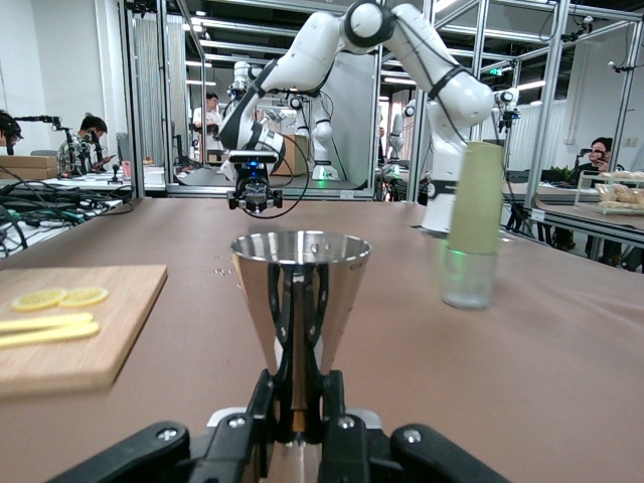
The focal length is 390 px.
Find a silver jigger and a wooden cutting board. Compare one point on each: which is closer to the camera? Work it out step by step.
Silver jigger: pixel (300, 277), depth ≈ 10.7 cm
Wooden cutting board: pixel (78, 364), depth ≈ 35.1 cm
Depths: 10.7 < 35.1
Closer: silver jigger
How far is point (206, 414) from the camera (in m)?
0.319
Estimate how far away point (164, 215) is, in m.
1.218
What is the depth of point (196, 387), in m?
0.353
